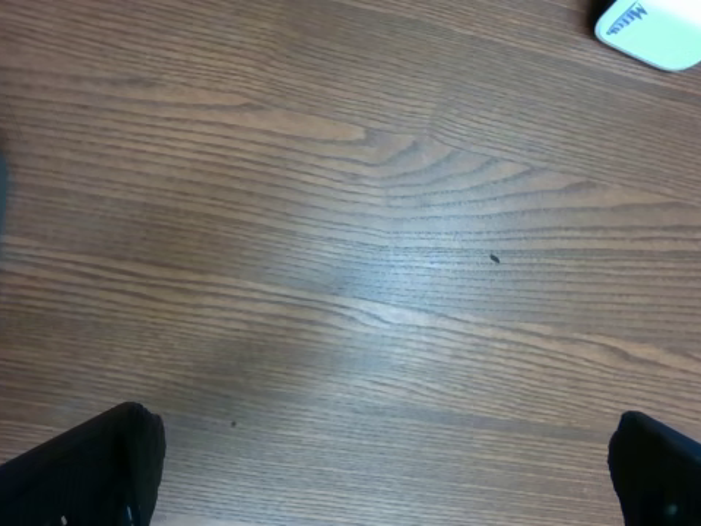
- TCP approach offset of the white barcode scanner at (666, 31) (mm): 313
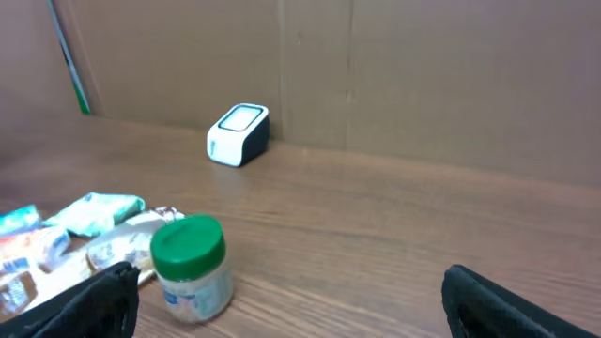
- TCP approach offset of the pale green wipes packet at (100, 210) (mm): 285
